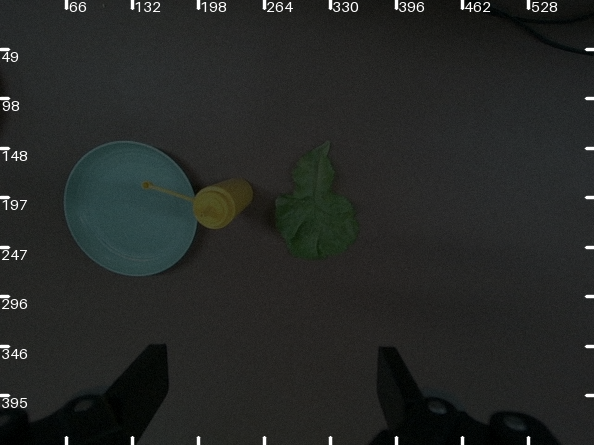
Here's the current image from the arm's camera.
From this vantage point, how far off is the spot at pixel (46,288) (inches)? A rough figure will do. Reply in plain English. Relative to the camera, the spot at pixel (46,288) sits at a depth of 23 in.
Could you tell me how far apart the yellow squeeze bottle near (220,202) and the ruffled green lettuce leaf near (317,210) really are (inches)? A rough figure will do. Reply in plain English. distance from the yellow squeeze bottle near (220,202) to the ruffled green lettuce leaf near (317,210) is roughly 7 in
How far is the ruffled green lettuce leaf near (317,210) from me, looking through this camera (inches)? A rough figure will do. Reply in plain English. The depth at the ruffled green lettuce leaf near (317,210) is 20 in.
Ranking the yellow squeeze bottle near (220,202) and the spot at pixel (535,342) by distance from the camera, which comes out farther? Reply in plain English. Given the yellow squeeze bottle near (220,202) and the spot at pixel (535,342), the farther one from the lens is the spot at pixel (535,342).
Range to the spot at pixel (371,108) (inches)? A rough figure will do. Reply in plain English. The z-distance from the camera to the spot at pixel (371,108) is 20 in.
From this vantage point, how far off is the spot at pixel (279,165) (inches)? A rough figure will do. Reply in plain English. The depth at the spot at pixel (279,165) is 20 in.
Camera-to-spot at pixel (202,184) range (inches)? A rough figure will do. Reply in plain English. Seen from the camera, the spot at pixel (202,184) lies at a depth of 21 in.
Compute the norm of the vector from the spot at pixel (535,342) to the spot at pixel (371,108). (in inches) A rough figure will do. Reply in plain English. The spot at pixel (371,108) lies at a distance from the spot at pixel (535,342) of about 17 in.
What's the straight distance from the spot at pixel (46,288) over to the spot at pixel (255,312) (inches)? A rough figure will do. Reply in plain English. The distance of the spot at pixel (46,288) from the spot at pixel (255,312) is about 14 in.
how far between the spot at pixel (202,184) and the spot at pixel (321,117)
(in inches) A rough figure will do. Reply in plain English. The real-world distance between the spot at pixel (202,184) and the spot at pixel (321,117) is approximately 8 in.
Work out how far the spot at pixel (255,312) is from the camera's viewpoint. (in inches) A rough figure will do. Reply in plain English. Judging by eye, the spot at pixel (255,312) is 22 in from the camera.
